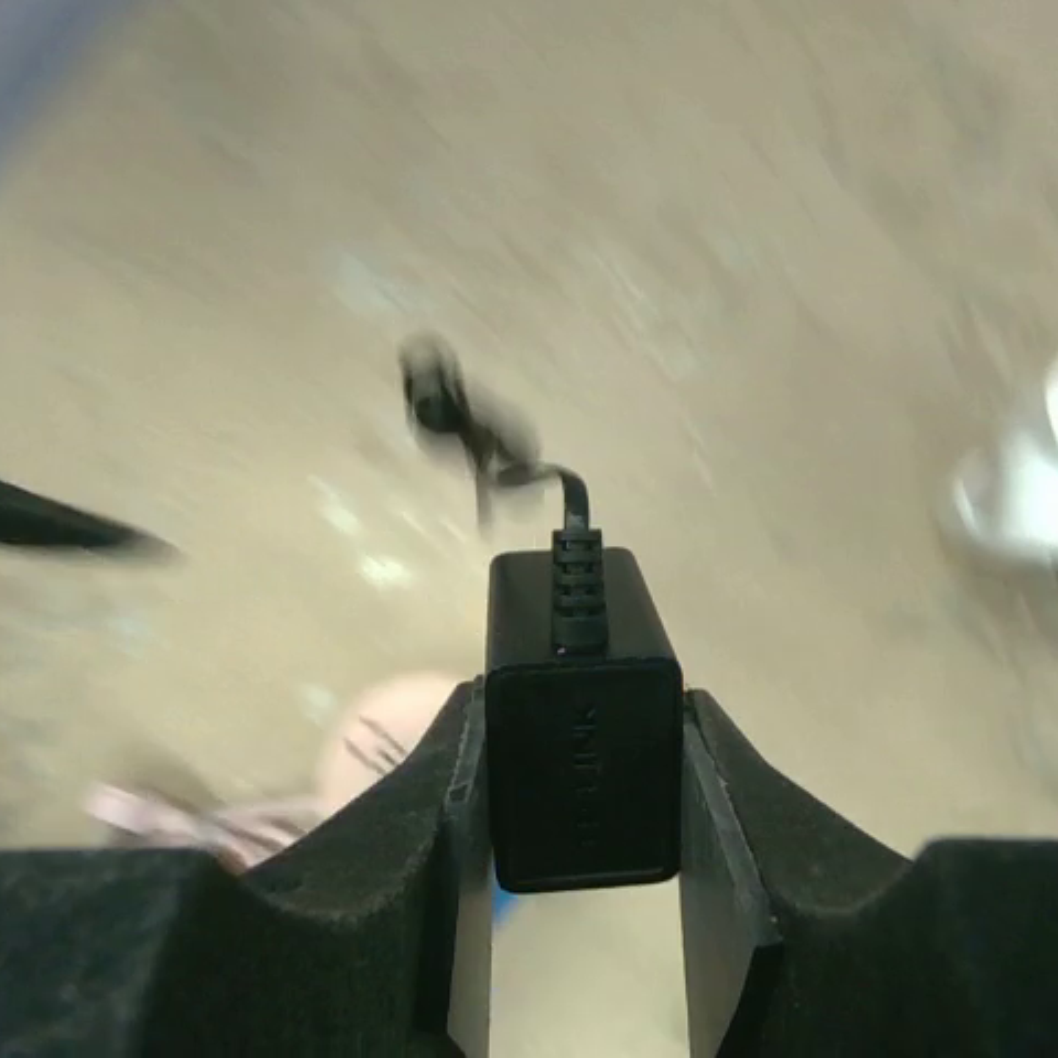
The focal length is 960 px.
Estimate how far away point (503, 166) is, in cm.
48.7
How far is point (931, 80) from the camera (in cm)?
47.0
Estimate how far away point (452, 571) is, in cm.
45.8
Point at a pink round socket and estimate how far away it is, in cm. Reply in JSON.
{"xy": [384, 726], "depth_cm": 42.0}
